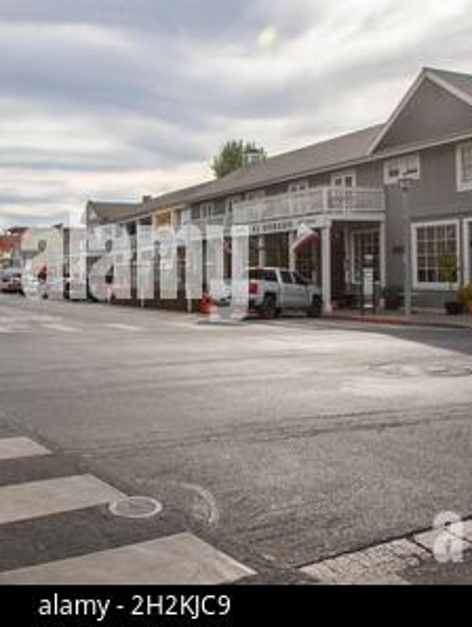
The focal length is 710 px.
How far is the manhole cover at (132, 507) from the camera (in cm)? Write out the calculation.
Edges: (107, 507), (163, 507)
True span ≈ 37.2 cm
Span in pixels = 163 − 107 = 56 px
Distance from the camera = focal length × true span / span in pixels = 710 × 37.2 / 56 = 471.6 cm
